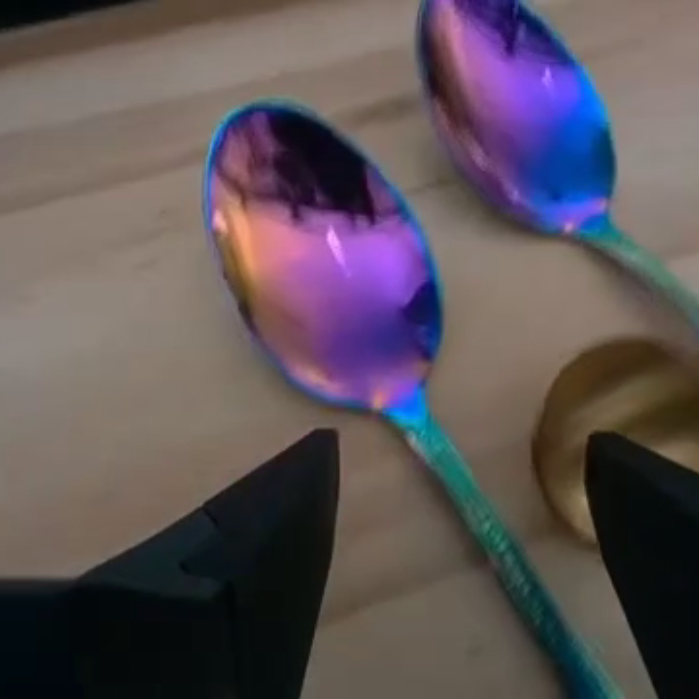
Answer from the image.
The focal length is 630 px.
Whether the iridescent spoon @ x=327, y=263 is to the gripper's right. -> No.
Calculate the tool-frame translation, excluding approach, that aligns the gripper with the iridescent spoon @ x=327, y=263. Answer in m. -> It's 0.026 metres left and 0.031 metres up in the gripper's frame.
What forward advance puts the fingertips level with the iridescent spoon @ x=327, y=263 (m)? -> The iridescent spoon @ x=327, y=263 is 0.020 metres ahead.
